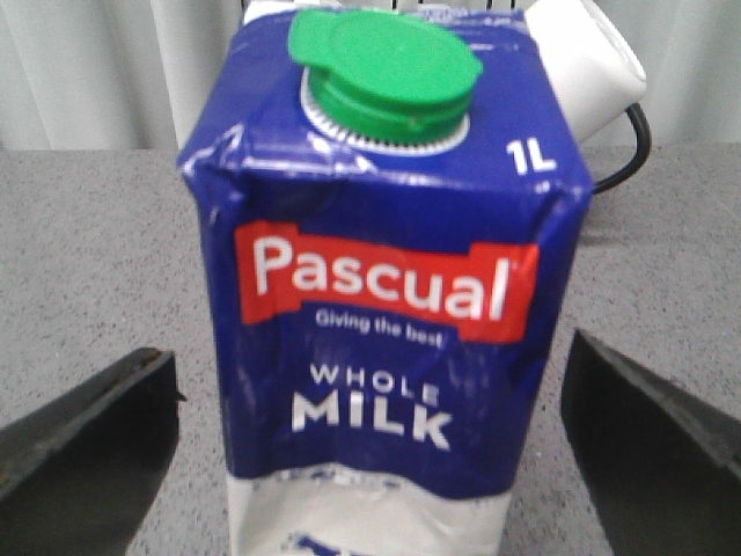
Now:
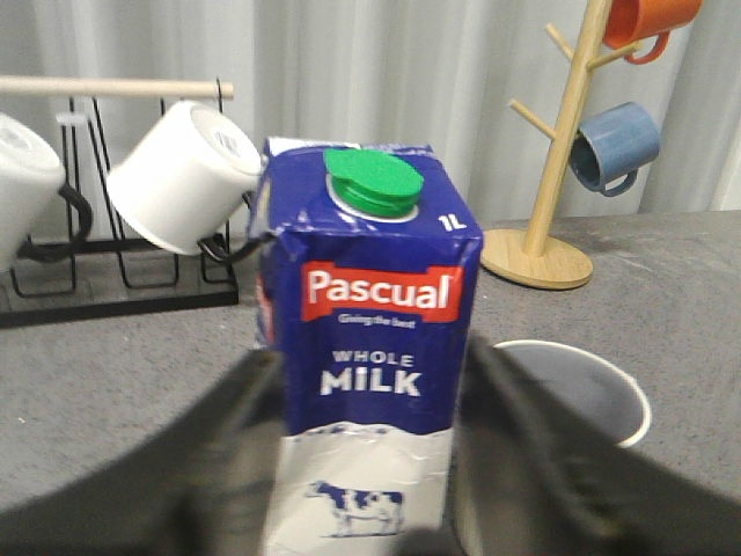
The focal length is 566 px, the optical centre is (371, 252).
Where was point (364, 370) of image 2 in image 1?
moved
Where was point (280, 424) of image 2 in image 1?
on the gripper
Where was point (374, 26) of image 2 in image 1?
out of view
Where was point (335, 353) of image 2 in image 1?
moved
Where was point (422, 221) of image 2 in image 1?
moved
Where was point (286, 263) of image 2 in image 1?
moved
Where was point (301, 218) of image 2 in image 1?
moved
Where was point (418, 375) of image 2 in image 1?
moved
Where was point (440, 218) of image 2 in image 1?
moved
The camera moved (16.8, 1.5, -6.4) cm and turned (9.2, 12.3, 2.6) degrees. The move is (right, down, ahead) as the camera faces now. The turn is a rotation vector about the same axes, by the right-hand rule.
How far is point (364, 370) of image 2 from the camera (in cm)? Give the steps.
Match in image 1: it moved, so can't triangulate
Estimated depth ≈ 20.1 cm
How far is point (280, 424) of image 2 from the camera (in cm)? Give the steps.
Match in image 1: it moves with the camera, so can't triangulate
Estimated depth ≈ 11.0 cm
